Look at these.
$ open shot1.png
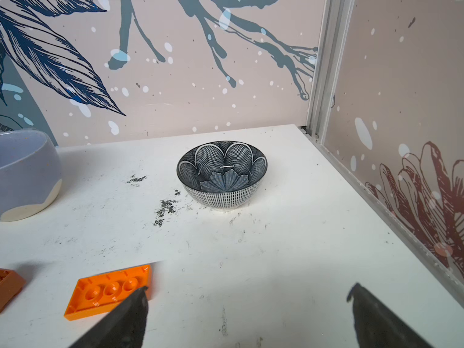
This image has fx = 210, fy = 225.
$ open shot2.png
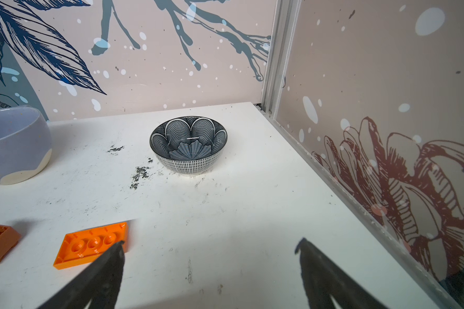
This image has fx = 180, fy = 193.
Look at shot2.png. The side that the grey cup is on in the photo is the left.
